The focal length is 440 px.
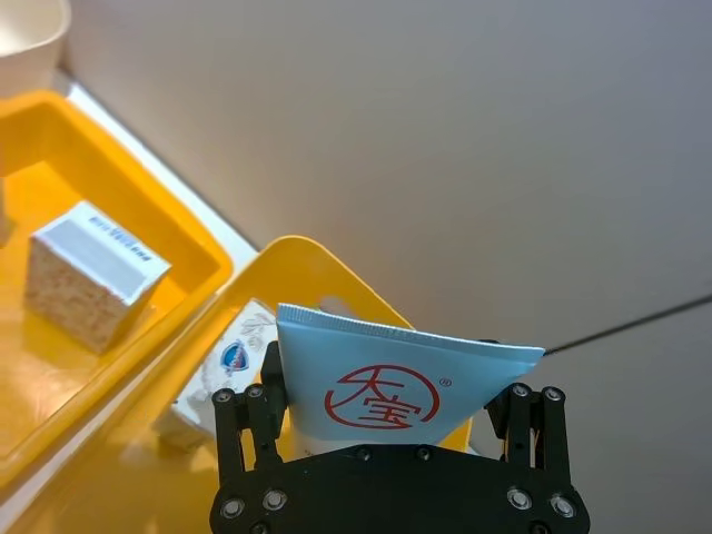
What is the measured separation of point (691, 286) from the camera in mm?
269

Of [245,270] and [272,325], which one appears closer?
[245,270]

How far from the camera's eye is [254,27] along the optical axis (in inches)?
11.47

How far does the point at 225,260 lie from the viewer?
318 millimetres

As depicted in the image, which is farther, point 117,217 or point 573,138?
point 117,217

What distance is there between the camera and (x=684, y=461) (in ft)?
1.17

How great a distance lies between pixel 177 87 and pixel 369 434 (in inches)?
12.70

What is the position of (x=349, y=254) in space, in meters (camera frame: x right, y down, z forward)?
(-0.007, -0.011, 0.382)

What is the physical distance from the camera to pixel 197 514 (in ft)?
0.99

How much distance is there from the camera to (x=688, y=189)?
0.24m

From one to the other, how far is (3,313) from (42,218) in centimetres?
7.7

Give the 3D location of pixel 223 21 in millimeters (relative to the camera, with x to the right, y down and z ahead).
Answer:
(-93, -169, 299)

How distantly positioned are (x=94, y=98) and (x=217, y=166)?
138 mm

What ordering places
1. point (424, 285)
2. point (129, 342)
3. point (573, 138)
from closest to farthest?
point (573, 138) < point (129, 342) < point (424, 285)

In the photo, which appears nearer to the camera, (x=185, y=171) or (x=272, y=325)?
(x=272, y=325)

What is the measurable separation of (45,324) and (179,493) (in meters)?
0.15

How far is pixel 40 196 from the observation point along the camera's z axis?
1.080 ft

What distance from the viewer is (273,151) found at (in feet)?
1.15

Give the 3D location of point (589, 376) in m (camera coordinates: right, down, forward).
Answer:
(0.185, 0.088, 0.348)

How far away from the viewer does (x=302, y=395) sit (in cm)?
14.6

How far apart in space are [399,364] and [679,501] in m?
0.42

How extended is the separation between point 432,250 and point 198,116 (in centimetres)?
22.2

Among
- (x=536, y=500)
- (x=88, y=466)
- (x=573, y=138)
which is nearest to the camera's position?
(x=536, y=500)
